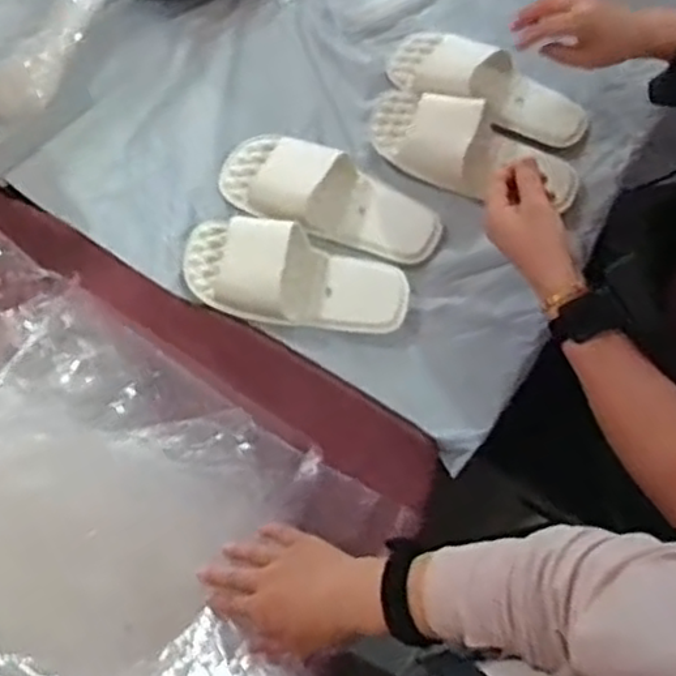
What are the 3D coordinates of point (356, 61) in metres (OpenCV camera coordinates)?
(0.022, -0.314, 0.948)

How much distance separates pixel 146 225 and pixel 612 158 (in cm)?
50.3

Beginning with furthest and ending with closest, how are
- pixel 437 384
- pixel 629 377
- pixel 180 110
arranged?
pixel 180 110 > pixel 437 384 > pixel 629 377

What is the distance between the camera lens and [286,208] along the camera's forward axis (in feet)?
2.842

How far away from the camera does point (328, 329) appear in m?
0.834

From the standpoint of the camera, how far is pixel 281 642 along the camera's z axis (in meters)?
0.669

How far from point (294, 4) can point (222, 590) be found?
0.651m

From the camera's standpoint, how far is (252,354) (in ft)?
2.721

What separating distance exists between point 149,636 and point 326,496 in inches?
7.23

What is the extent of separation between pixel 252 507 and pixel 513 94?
51.6cm

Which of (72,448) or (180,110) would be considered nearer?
(72,448)

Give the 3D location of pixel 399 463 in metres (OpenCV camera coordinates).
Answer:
(0.059, 0.119, 0.828)

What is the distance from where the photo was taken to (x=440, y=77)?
920 mm

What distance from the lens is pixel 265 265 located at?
2.719 feet

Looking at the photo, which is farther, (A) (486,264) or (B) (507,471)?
(B) (507,471)

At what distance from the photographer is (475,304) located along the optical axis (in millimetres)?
832

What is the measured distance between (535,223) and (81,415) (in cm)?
43.2

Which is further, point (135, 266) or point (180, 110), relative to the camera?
point (180, 110)

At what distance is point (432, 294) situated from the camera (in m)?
0.838

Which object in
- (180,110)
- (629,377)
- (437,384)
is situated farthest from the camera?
(180,110)

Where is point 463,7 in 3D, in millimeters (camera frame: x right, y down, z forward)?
(152, -398, 1003)

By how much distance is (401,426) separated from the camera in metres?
0.815

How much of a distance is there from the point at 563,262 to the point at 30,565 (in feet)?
1.671
